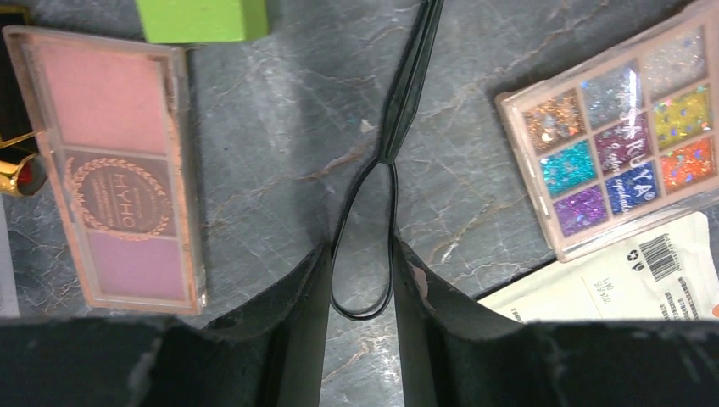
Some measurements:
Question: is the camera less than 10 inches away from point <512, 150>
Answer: yes

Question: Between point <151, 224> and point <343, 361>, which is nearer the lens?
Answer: point <151, 224>

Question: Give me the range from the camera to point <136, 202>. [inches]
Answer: ~5.1 inches

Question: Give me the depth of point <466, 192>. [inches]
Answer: ~5.5 inches

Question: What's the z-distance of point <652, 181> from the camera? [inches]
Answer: ~5.1 inches

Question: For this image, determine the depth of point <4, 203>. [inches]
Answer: ~5.5 inches

